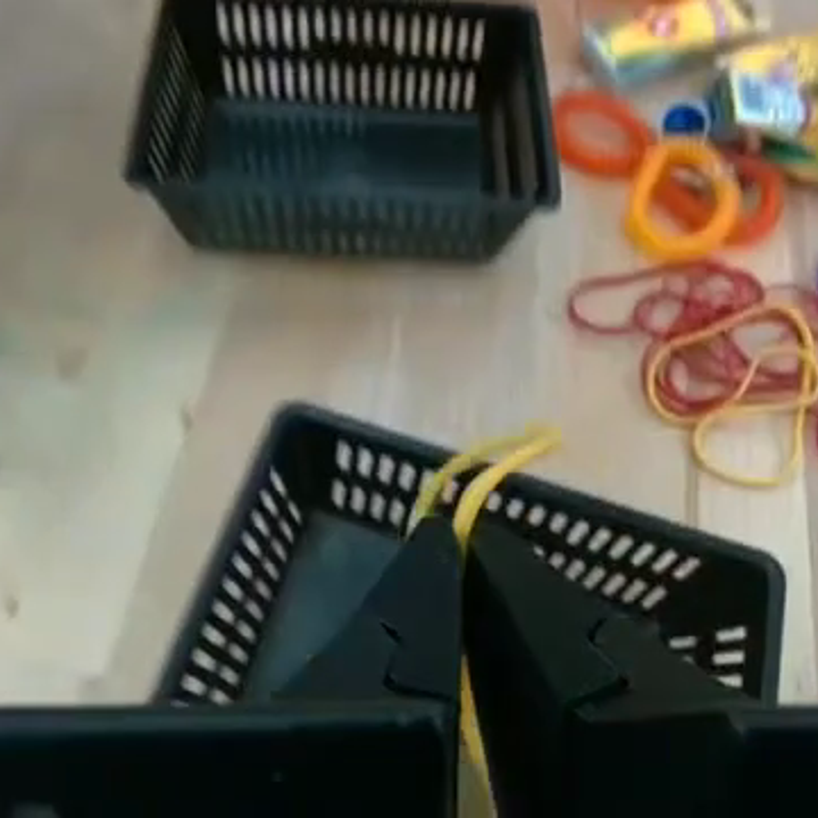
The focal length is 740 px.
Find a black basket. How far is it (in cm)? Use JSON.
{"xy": [341, 137], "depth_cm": 33.7}
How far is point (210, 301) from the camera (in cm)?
29.7
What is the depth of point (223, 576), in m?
0.206
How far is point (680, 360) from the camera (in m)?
0.301
